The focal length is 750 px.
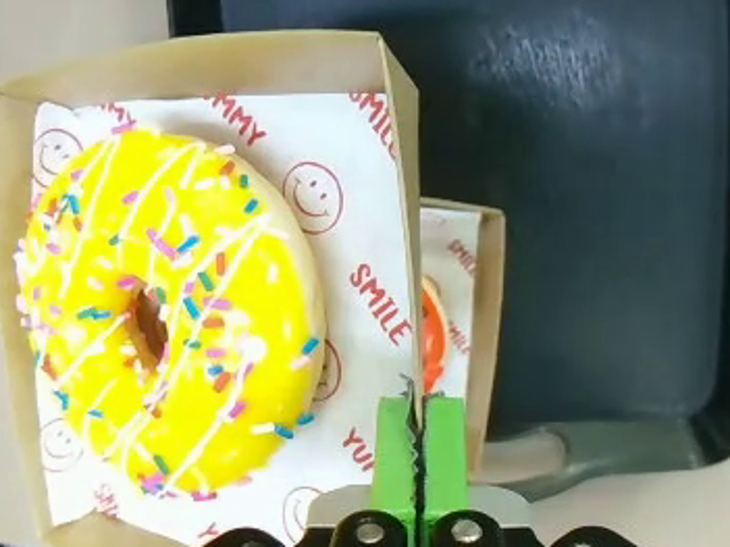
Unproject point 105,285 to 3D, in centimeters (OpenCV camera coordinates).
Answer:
(-6.3, 0.3, 17.7)

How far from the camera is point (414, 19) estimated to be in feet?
1.130

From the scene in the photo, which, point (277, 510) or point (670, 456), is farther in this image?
point (670, 456)

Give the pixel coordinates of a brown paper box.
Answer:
[402,190]

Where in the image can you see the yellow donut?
(169,315)

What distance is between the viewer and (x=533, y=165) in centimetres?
35.6

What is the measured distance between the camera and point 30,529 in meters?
0.503

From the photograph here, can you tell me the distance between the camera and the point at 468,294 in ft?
1.157

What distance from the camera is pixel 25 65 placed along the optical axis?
391 millimetres

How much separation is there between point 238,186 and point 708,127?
0.264 m

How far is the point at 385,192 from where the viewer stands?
167mm

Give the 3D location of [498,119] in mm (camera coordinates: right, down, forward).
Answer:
(63, -74, 352)

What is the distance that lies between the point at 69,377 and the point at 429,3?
24.5cm

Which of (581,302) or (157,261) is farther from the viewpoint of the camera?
(581,302)

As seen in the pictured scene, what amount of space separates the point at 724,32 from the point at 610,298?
0.146 meters

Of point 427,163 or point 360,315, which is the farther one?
point 427,163

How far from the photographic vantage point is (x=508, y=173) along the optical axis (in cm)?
35.9

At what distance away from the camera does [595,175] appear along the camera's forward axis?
353 millimetres

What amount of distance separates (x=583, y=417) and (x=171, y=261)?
289 millimetres
